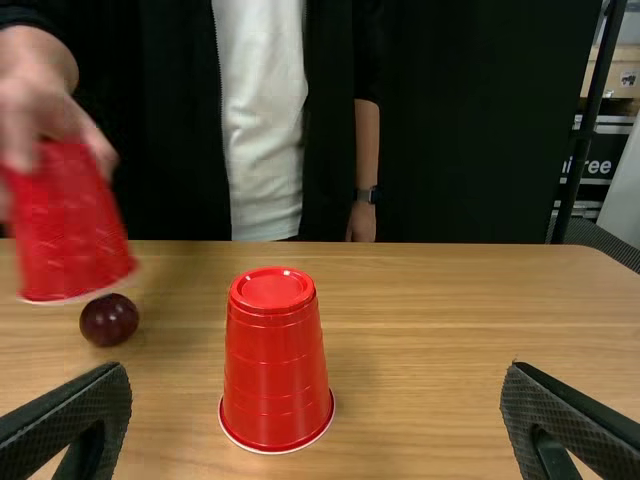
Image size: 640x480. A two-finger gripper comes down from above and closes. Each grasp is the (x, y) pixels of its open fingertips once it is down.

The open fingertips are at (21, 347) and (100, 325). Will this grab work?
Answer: No

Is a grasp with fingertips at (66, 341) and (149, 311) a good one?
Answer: Yes

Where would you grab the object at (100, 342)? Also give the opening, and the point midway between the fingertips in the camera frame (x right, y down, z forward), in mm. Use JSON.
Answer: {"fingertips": [[76, 341], [144, 315]], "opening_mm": 67, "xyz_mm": [-206, 89, 396]}

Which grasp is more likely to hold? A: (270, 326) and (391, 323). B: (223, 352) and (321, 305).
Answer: B

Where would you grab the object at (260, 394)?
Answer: [[210, 334], [334, 326]]

